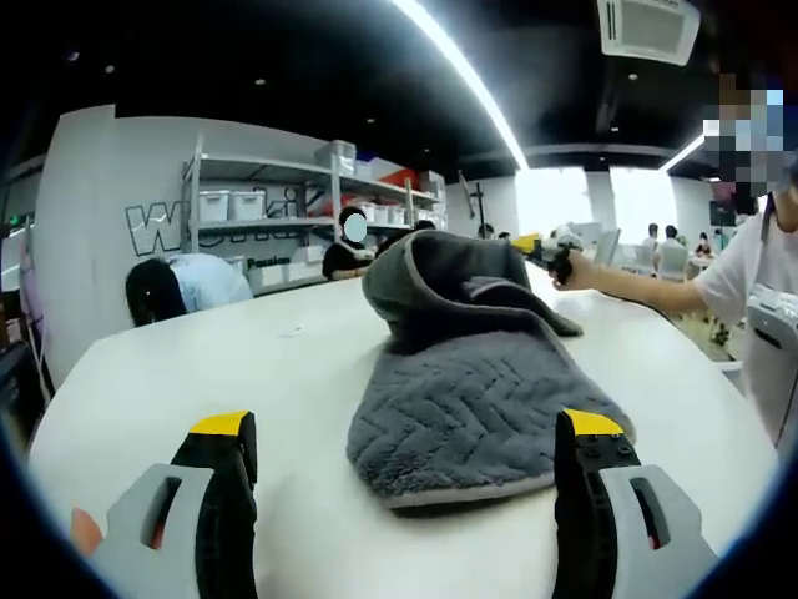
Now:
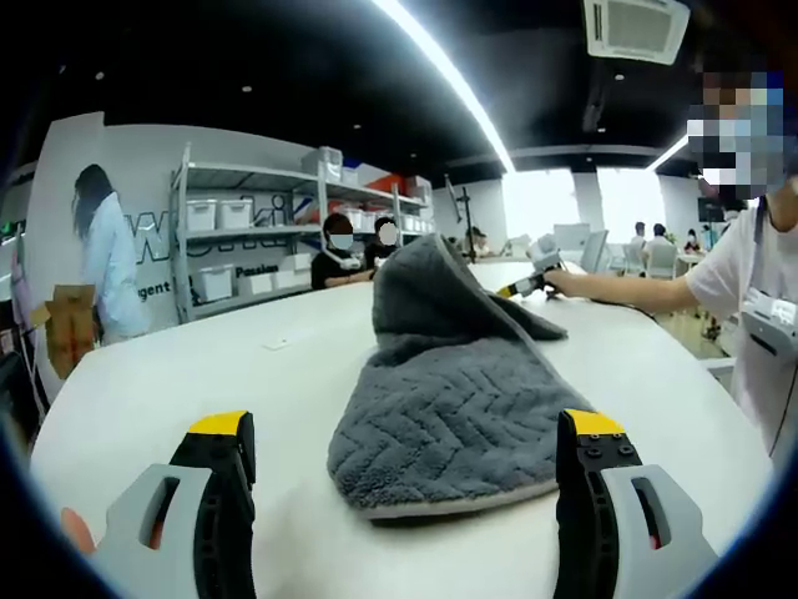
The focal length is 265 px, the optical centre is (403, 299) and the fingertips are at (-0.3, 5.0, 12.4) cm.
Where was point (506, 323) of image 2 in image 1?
[523, 313]
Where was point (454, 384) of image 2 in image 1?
[476, 370]
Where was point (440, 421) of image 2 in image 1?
[464, 406]
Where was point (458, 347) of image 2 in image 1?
[476, 336]
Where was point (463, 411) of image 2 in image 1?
[486, 397]
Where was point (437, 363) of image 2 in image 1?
[456, 351]
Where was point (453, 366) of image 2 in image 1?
[473, 353]
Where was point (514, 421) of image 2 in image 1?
[534, 408]
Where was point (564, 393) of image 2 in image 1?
[580, 383]
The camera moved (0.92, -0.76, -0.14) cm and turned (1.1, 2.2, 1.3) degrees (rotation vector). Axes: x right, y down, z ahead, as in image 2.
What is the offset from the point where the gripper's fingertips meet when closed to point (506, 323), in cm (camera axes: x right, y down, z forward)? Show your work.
Same point in image 1: (523, 313)
Lens distortion: small
Without the rotation = (523, 313) rotated by (-1.1, -2.2, -1.3) degrees = (511, 315)
Parallax in y = 315 - 323 = -8 px, too small to triangulate
Estimated depth ≈ 26.0 cm
Right of the camera ≈ 10.7 cm
Down from the camera ≈ 2.5 cm
Offset = (right, down, depth) - fingertips = (10.7, 2.5, 26.0) - (-0.3, 5.0, 12.4) = (11.0, -2.5, 13.6) cm
Between the fingers? no
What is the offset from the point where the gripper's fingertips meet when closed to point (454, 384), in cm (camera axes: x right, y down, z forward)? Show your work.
Same point in image 1: (476, 370)
Lens distortion: too large to triangulate
Estimated depth ≈ 16.4 cm
Right of the camera ≈ 3.3 cm
Down from the camera ≈ 5.5 cm
Offset = (right, down, depth) - fingertips = (3.3, 5.5, 16.4) - (-0.3, 5.0, 12.4) = (3.6, 0.5, 4.0) cm
Between the fingers? no
